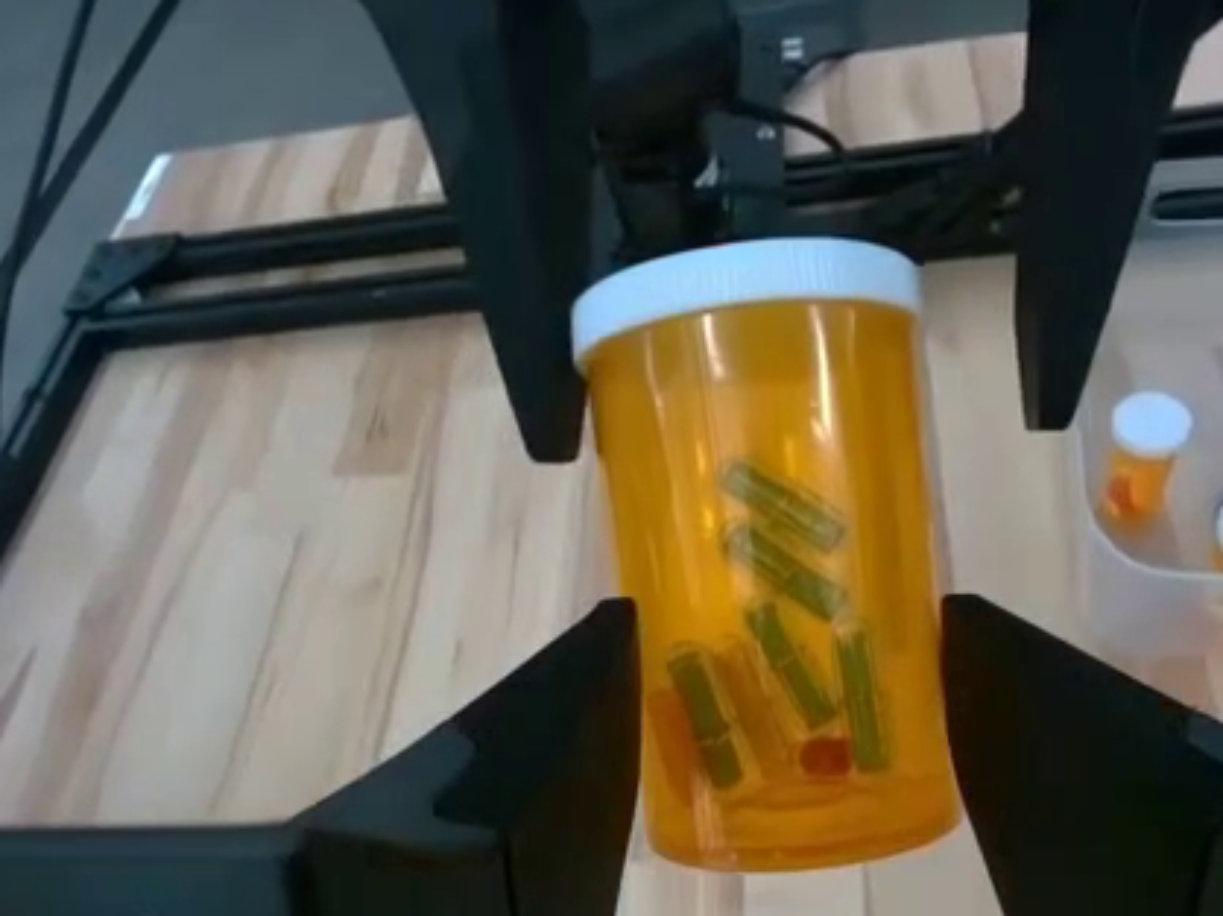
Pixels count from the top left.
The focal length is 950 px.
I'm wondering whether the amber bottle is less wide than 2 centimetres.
no
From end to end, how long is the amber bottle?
approx. 6.7 centimetres
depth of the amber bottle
approx. 10.0 centimetres
